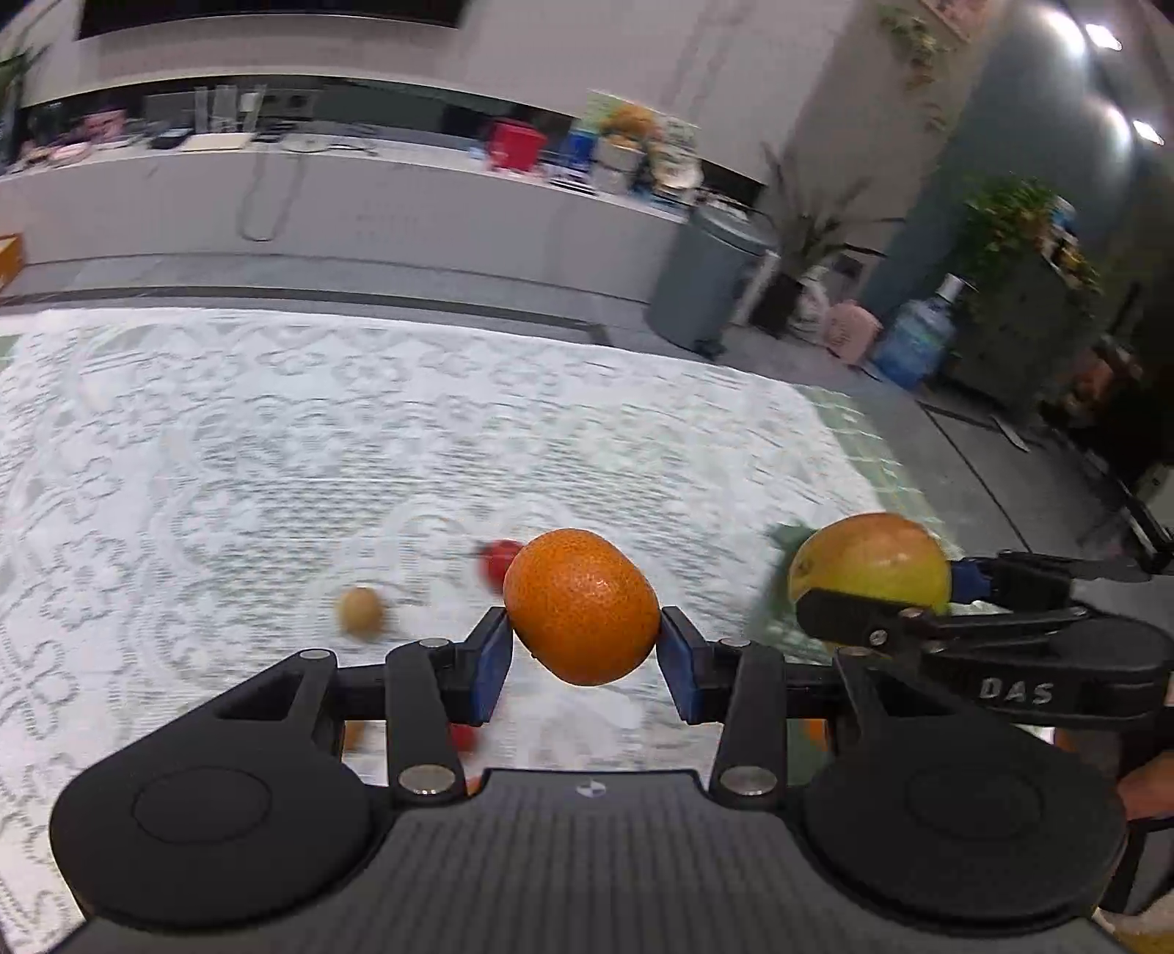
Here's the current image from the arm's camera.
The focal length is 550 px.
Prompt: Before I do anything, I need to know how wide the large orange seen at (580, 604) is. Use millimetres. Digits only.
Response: 44

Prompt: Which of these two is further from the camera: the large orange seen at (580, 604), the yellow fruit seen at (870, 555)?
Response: yellow fruit

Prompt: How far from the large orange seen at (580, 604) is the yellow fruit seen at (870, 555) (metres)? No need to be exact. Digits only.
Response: 0.12

